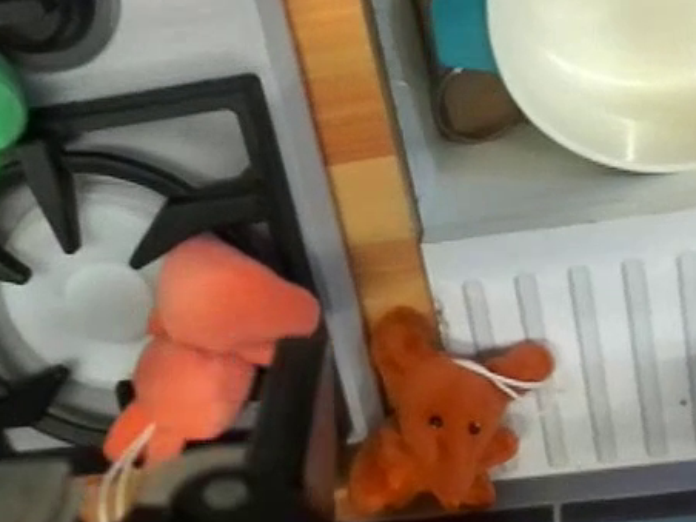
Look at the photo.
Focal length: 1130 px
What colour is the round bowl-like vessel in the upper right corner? White or cream
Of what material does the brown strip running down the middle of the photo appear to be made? The brown strip appears to be made of wood.
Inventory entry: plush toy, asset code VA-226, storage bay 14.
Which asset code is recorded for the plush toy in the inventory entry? The recorded asset code is VA-226.
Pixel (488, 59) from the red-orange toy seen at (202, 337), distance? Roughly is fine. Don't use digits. Five inches.
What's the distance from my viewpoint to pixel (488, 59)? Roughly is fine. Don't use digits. Fifteen inches.
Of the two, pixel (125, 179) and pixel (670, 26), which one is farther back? Pixel (670, 26).
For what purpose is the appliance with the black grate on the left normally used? Cooking or heating food
